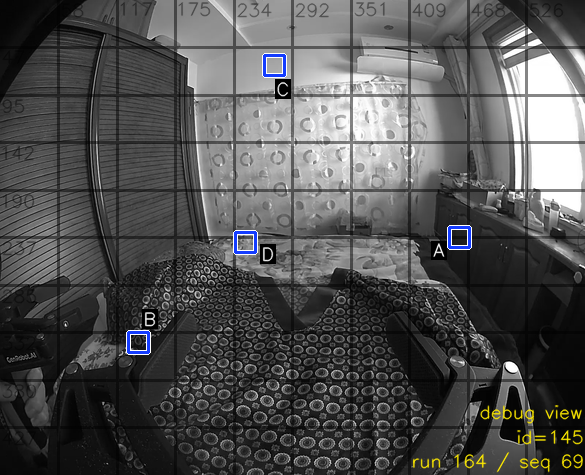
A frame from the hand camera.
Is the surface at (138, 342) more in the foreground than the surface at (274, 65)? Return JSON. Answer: {"answer": true}
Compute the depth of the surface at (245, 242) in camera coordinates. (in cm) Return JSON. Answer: {"answer_cm": 150}
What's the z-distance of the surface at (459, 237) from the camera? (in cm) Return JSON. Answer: {"answer_cm": 150}
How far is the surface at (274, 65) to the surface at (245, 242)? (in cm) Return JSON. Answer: {"answer_cm": 183}
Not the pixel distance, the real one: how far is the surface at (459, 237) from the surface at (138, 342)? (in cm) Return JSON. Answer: {"answer_cm": 206}
